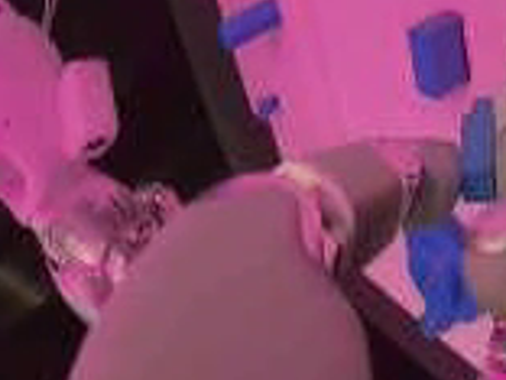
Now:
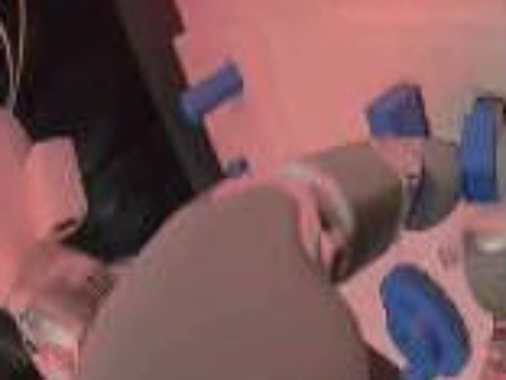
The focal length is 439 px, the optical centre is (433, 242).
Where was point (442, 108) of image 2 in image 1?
[485, 40]
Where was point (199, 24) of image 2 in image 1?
out of view
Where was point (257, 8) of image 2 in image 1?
out of view
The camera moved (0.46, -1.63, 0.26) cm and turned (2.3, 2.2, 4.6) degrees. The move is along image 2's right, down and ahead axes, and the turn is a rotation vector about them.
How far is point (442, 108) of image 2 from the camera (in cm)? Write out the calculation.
In image 1: (485, 40)
Lens distortion: too large to triangulate
Depth ~ 15.6 cm
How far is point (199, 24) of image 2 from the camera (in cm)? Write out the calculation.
In image 1: out of view, so can't triangulate
Depth ~ 27.4 cm
